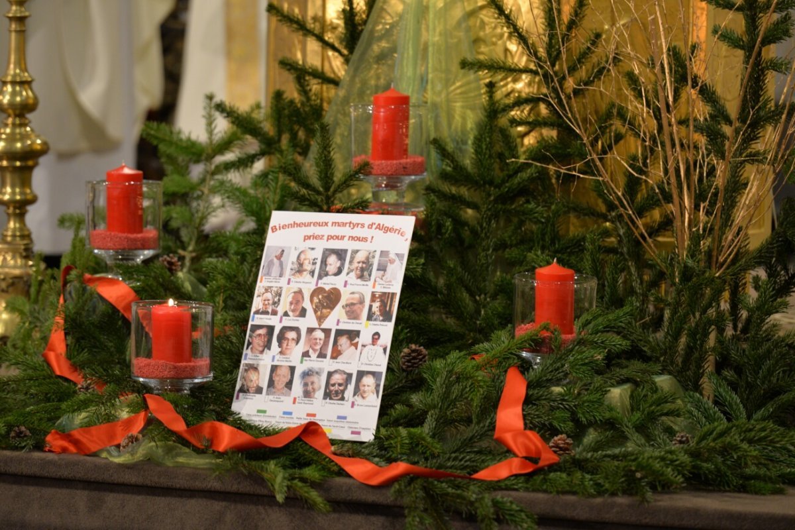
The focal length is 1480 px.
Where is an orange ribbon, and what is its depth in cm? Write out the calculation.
Position in the image: (305, 433)
Edge pixels: (47, 362), (556, 461)
Size in pixels = sqrt((556 - 47)**2 + (461 - 362)**2) = 519 px
Real size ~ 70.9 cm
Depth = focal length * real size / size in pixels = 1480 * 70.9 / 519 = 202.2 cm
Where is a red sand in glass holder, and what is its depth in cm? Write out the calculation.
Position in the image: (170, 369)
Edge pixels: (132, 368), (209, 370)
Size in pixels = sqrt((209 - 132)**2 + (370 - 368)**2) = 77 px
Real size ~ 10.6 cm
Depth = focal length * real size / size in pixels = 1480 * 10.6 / 77 = 203.7 cm
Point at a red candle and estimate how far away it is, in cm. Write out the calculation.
Position in the image: (555, 297)
Edge pixels: (552, 262), (560, 332)
Size in pixels = sqrt((560 - 552)**2 + (332 - 262)**2) = 70 px
Real size ~ 10.0 cm
Depth = focal length * real size / size in pixels = 1480 * 10.0 / 70 = 211.4 cm
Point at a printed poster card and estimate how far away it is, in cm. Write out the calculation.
Position in the image: (322, 321)
Edge pixels: (295, 424), (351, 214)
Size in pixels = sqrt((351 - 295)**2 + (424 - 214)**2) = 217 px
Real size ~ 31.2 cm
Depth = focal length * real size / size in pixels = 1480 * 31.2 / 217 = 212.8 cm
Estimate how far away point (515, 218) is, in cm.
250.8
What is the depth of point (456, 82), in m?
2.559
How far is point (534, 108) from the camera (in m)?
2.594
